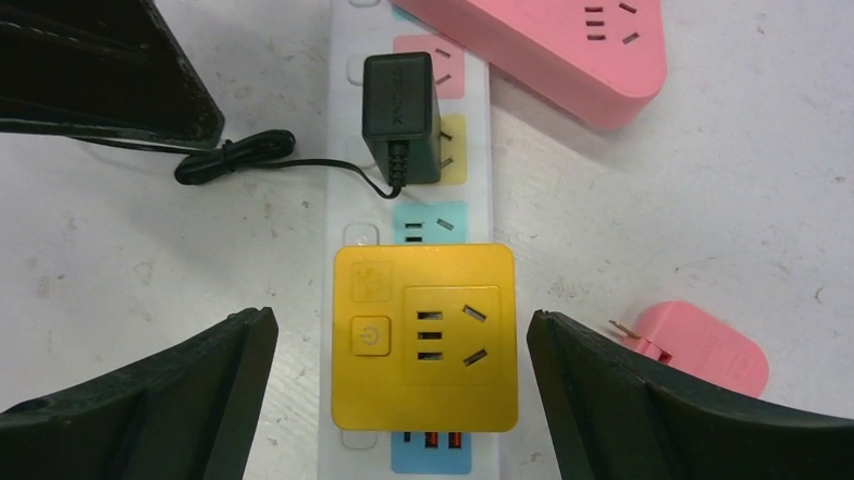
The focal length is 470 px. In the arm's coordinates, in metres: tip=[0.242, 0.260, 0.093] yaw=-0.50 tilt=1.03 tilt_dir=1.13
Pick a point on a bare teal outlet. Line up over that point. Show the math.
Bare teal outlet: pixel (428, 222)
Going straight down, the gripper lands at: (400, 318)
Gap right in the image ≈ 0.006 m
Gap up in the image ≈ 0.045 m
Image right, in the arm's axes = (cos(yaw), sin(yaw)) = (cos(-0.50), sin(-0.50)) = (0.878, -0.479)
Image up, in the arm's axes = (-sin(yaw), cos(yaw)) = (0.479, 0.878)
Move = gap right · image right + gap up · image up = 0.006 · (0.878, -0.479) + 0.045 · (0.479, 0.878) = (0.027, 0.037) m
Goal = tip + move = (0.242, 0.260) + (0.027, 0.037) = (0.269, 0.297) m
Distance to move = √(0.027² + 0.037²) = 0.046 m
Already lined up (within 0.02 m)? 0.046 ≥ 0.02, so no
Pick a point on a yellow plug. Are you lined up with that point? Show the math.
Yellow plug: pixel (424, 296)
Going straight down, the gripper lands at: (400, 318)
Gap right in the image ≈ 0.007 m
Gap up in the image ≈ 0.007 m
Image right, in the arm's axes = (cos(yaw), sin(yaw)) = (cos(-0.50), sin(-0.50)) = (0.878, -0.479)
Image up, in the arm's axes = (-sin(yaw), cos(yaw)) = (0.479, 0.878)
Move = gap right · image right + gap up · image up = 0.007 · (0.878, -0.479) + 0.007 · (0.479, 0.878) = (0.009, 0.003) m
Goal = tip + move = (0.242, 0.260) + (0.009, 0.003) = (0.251, 0.263) m
Distance to move = √(0.009² + 0.003²) = 0.009 m
Lined up (within 0.02 m)? 0.009 < 0.02, so yes
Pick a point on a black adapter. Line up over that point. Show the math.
Black adapter: pixel (401, 124)
Going straight down, the gripper lands at: (400, 318)
Gap right in the image ≈ 0.000 m
Gap up in the image ≈ 0.069 m
Image right, in the arm's axes = (cos(yaw), sin(yaw)) = (cos(-0.50), sin(-0.50)) = (0.878, -0.479)
Image up, in the arm's axes = (-sin(yaw), cos(yaw)) = (0.479, 0.878)
Move = gap right · image right + gap up · image up = 0.000 · (0.878, -0.479) + 0.069 · (0.479, 0.878) = (0.033, 0.061) m
Goal = tip + move = (0.242, 0.260) + (0.033, 0.061) = (0.275, 0.321) m
Distance to move = √(0.033² + 0.061²) = 0.069 m
Already lined up (within 0.02 m)? 0.069 ≥ 0.02, so no
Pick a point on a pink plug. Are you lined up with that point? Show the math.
Pink plug: pixel (677, 336)
Going straight down, the gripper lands at: (400, 318)
Gap right in the image ≈ 0.117 m
Gap up in the image ≈ -0.006 m
Image right, in the arm's axes = (cos(yaw), sin(yaw)) = (cos(-0.50), sin(-0.50)) = (0.878, -0.479)
Image up, in the arm's axes = (-sin(yaw), cos(yaw)) = (0.479, 0.878)
Move = gap right · image right + gap up · image up = 0.117 · (0.878, -0.479) + (-0.006) · (0.479, 0.878) = (0.100, -0.061) m
Goal = tip + move = (0.242, 0.260) + (0.100, -0.061) = (0.342, 0.199) m
Distance to move = √(0.100² + (-0.061)²) = 0.117 m
Lined up (within 0.02 m)? 0.117 ≥ 0.02, so no
